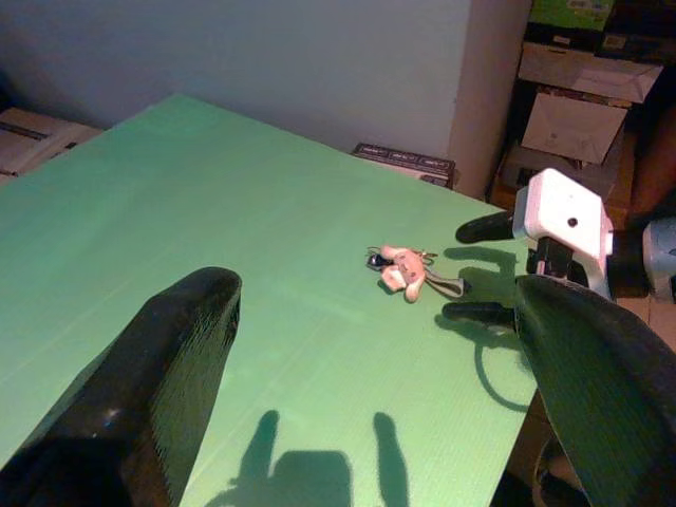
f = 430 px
Operator: Range to the surface at (x=583, y=132)? Say it as you would aloud.
Robot: Eighty-nine centimetres
Operator: Compute the depth of the surface at (x=595, y=447) in camera coordinates. Say it as you would aloud.
Robot: Seven centimetres
Operator: Give the depth of the surface at (x=570, y=203) relative to the camera. Say it as you would aloud.
Robot: Twenty-eight centimetres
